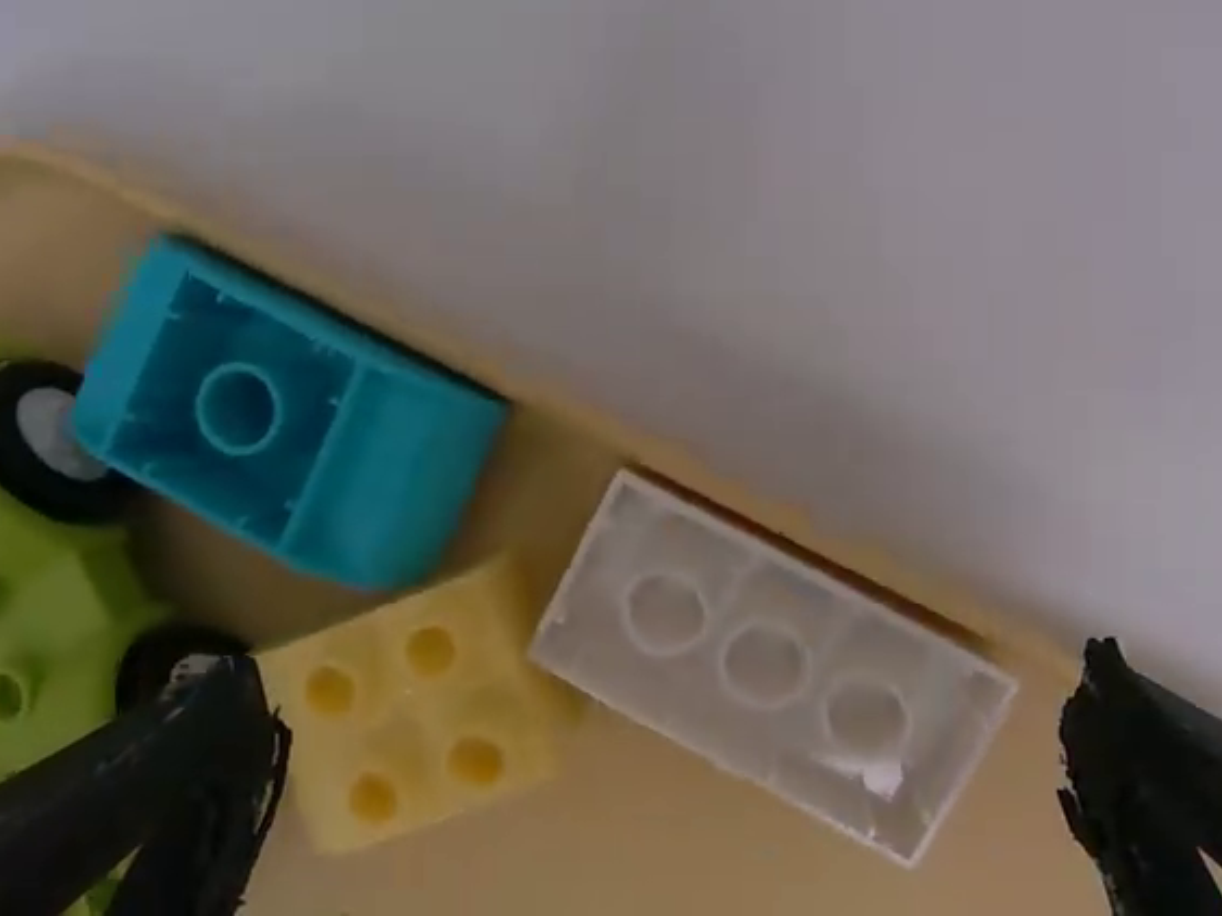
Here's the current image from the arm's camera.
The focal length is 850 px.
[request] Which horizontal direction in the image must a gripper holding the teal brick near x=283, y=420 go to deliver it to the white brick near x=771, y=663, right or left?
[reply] Right
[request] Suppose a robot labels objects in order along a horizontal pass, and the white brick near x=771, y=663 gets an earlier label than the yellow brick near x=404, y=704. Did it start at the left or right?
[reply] Right
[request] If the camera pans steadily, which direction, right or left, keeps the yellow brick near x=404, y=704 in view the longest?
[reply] Left
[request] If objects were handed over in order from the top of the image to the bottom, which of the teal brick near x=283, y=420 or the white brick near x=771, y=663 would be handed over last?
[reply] The white brick
